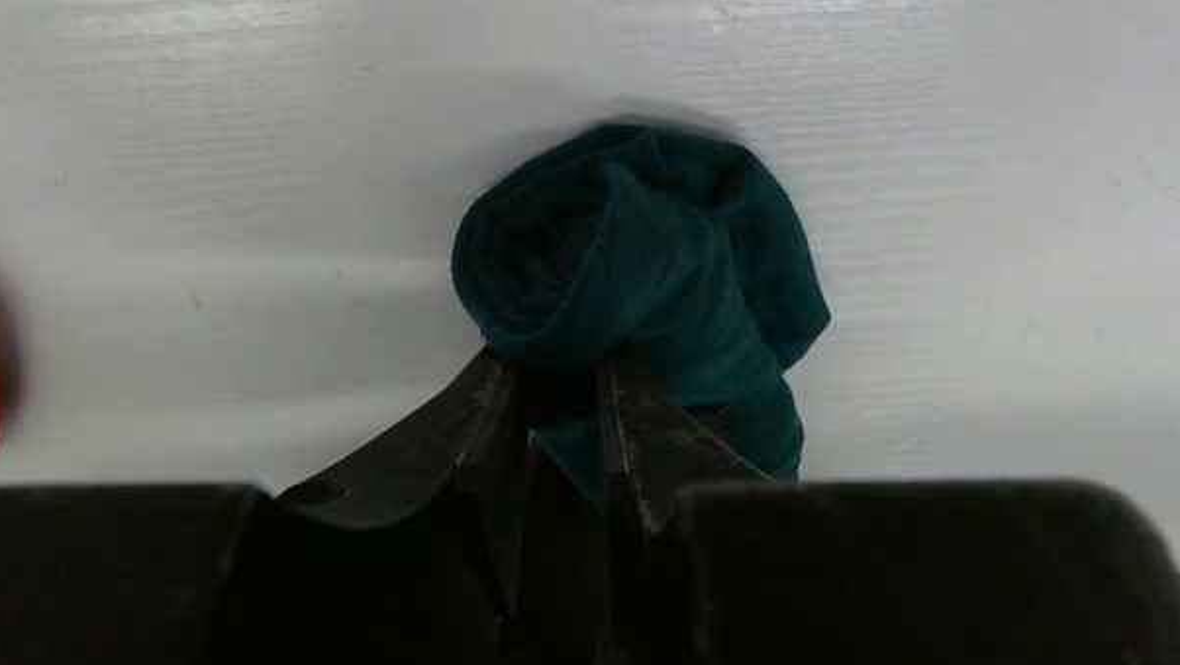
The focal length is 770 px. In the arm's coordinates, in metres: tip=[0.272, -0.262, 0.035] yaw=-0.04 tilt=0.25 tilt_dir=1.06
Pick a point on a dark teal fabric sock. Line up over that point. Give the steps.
Dark teal fabric sock: at (655, 240)
Spot straight below the gripper: (563, 343)
Gap right in the picture ≈ 0.018 m
Gap up in the picture ≈ 0.022 m
Picture right, in the arm's axes = (cos(yaw), sin(yaw)) = (cos(-0.04), sin(-0.04)) = (0.999, -0.040)
Picture up, in the arm's axes = (-sin(yaw), cos(yaw)) = (0.040, 0.999)
Move = gap right × picture right + gap up × picture up = 0.018 × (0.999, -0.040) + 0.022 × (0.040, 0.999) = (0.019, 0.021) m
Goal = tip + move = (0.272, -0.262) + (0.019, 0.021) = (0.291, -0.241) m
Distance to move = √(0.019² + 0.021²) = 0.028 m
Already lined up (within 0.02 m)? 0.028 ≥ 0.02, so no
